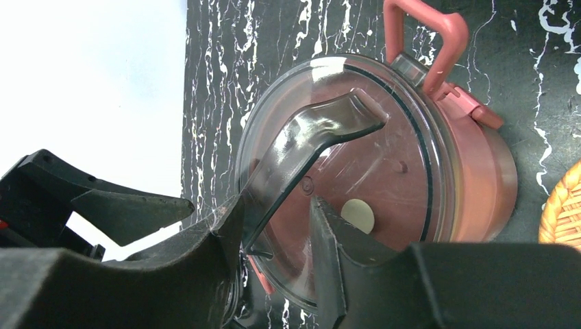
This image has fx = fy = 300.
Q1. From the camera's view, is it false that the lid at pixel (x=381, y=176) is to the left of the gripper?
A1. yes

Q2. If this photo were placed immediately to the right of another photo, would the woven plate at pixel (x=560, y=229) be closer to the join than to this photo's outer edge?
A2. no

